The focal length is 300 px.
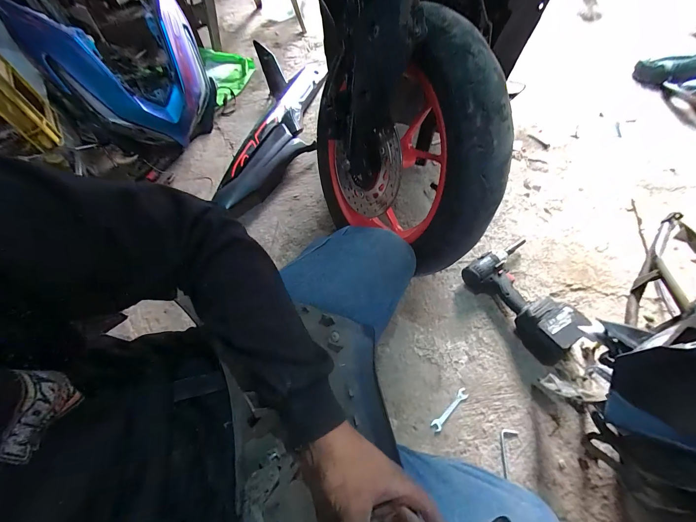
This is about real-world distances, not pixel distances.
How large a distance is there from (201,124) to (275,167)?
339 mm

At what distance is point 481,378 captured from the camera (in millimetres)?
639

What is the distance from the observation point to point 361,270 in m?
0.465

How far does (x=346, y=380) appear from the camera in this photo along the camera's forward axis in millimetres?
357

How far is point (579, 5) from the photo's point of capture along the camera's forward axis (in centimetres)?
160.7

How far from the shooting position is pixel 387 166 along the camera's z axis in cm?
56.6

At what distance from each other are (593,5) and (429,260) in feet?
6.610

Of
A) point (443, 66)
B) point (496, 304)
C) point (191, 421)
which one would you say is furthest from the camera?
point (496, 304)

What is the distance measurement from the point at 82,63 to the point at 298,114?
0.613 metres

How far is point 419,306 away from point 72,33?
1105 millimetres

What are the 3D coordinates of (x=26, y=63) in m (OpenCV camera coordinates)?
(-0.929, -0.572, 0.857)

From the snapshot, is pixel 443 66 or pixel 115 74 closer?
pixel 443 66

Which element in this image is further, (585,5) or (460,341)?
(585,5)

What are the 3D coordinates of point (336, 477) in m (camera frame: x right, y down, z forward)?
(-0.010, 0.181, 0.247)

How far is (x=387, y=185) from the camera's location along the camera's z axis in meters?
0.573

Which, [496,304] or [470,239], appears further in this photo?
[496,304]

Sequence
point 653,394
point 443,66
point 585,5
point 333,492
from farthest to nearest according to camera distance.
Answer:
point 585,5, point 443,66, point 653,394, point 333,492

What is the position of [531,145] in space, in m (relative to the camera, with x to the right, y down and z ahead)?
(0.644, -0.405, 1.041)

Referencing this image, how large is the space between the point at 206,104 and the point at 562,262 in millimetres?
1259

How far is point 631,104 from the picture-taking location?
1154 mm

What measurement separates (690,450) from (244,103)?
1.463 metres

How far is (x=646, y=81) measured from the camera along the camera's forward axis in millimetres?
1199

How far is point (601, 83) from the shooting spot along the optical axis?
1.199 meters
